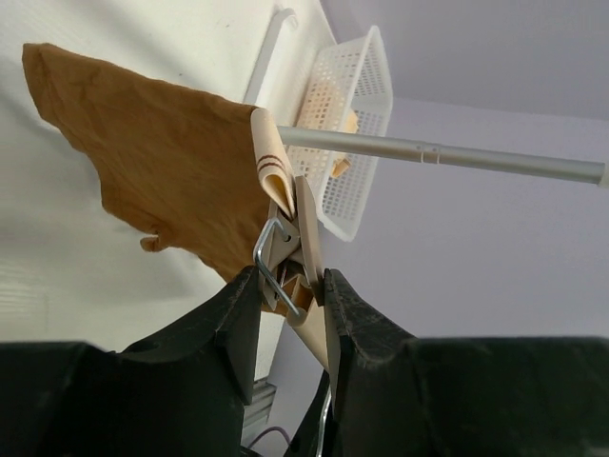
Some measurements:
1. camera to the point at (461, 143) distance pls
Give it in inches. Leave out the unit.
32.0
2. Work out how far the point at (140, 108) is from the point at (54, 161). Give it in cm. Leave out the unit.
15.2
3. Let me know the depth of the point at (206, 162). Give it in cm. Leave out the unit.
20.5
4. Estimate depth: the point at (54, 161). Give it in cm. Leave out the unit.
29.9
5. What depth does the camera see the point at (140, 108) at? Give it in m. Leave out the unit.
0.199
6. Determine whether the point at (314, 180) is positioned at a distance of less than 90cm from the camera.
Yes
